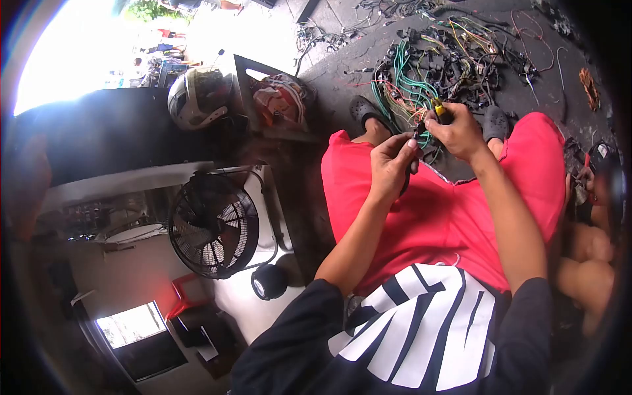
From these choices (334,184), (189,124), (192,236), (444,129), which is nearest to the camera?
(444,129)

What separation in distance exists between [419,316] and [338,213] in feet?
0.844

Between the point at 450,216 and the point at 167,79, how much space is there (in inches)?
195.72

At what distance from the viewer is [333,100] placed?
936 millimetres

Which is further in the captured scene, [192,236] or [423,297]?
[192,236]

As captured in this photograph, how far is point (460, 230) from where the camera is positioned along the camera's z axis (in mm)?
276

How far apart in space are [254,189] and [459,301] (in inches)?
47.00

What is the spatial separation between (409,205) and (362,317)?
231 mm

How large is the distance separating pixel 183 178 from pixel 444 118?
1.174 meters

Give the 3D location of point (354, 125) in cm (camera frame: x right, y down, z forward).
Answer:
(18.4, -33.3, 87.6)

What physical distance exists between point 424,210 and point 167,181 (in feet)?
3.954

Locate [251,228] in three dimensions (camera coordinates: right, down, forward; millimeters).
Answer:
(-383, 183, 1188)

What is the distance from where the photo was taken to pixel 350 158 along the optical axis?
1.429 ft

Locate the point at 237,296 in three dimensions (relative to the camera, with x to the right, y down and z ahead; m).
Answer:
(-0.758, 0.969, 1.740)

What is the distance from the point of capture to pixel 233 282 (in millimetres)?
1761

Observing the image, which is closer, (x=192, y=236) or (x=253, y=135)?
(x=253, y=135)

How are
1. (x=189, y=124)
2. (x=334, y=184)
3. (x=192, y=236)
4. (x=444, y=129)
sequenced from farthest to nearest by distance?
(x=192, y=236), (x=189, y=124), (x=334, y=184), (x=444, y=129)

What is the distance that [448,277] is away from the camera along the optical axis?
0.265 meters

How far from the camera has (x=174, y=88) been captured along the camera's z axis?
0.555 metres

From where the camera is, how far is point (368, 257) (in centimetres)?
34.8

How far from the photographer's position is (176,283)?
2178 millimetres

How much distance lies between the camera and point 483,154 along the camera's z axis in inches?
7.78
